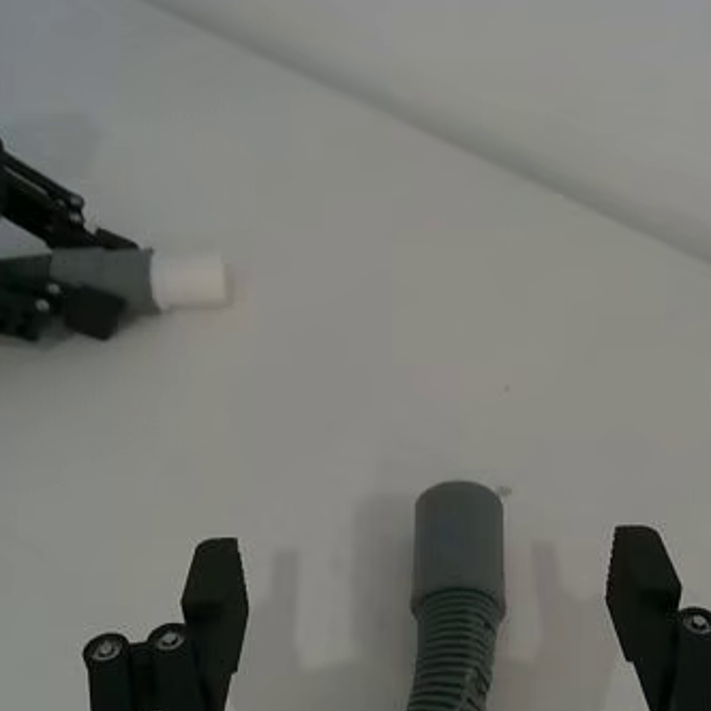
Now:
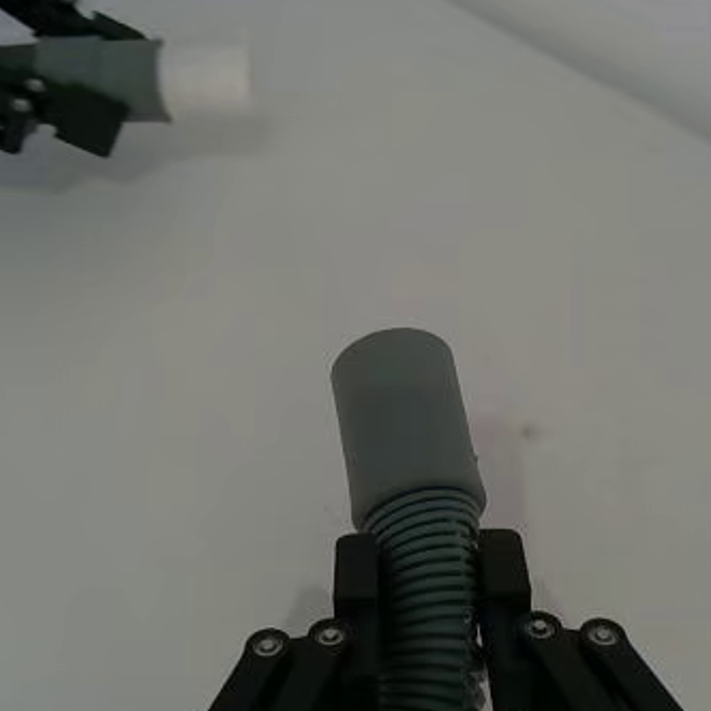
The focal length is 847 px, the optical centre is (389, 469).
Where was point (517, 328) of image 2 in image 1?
[498, 490]
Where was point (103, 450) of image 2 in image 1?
[165, 599]
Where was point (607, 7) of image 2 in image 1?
[558, 226]
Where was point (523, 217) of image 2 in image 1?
[499, 398]
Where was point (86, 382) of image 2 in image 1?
[149, 542]
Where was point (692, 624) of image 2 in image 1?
out of view
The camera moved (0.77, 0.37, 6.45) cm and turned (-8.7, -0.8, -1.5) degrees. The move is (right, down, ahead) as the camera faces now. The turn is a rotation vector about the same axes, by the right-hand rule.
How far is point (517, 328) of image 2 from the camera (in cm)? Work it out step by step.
Match in image 1: (498, 490)
Lens distortion: small
Without the rotation = (498, 490) rotated by (8.7, 0.8, 1.5) degrees = (512, 364)
Disparity in y = 364 − 328 = 36 px
Pixels from centre = 364 − 469 = -105 px
Depth = (focal length × move down − pixels from centre × move ahead) ÷ disparity = (847 × 0.37 − (-105) × 6.45) ÷ 36 = (313.39 − (-677.25)) ÷ 36 = 990.64 ÷ 36 = 27.5 cm
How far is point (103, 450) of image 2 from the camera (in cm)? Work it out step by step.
Match in image 1: (165, 599)
Lens distortion: small
Without the rotation = (165, 599) rotated by (8.7, 0.8, 1.5) degrees = (178, 464)
Disparity in x = 178 − 103 = 75 px
Pixels from centre = 178 − 389 = -211 px
Depth = (focal length × move right − pixels from centre × move ahead) ÷ disparity = (847 × 0.77 − (-211) × 6.45) ÷ 75 = (652.19 − (-1360.95)) ÷ 75 = 2013.14 ÷ 75 = 26.8 cm
